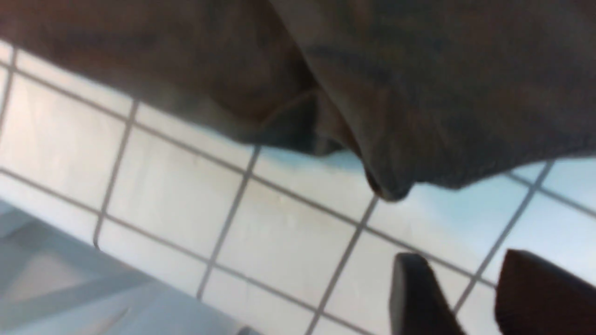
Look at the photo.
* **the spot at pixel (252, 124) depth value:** 15.2cm.
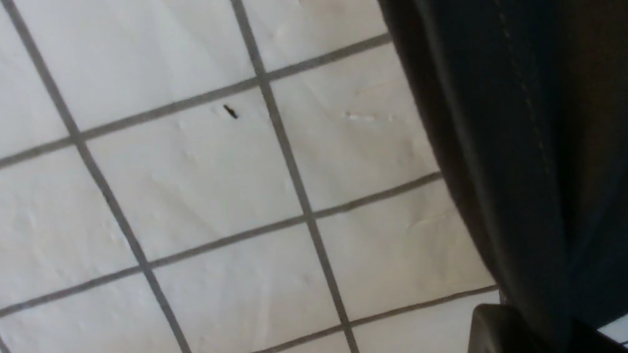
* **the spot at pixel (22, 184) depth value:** 14.4cm.
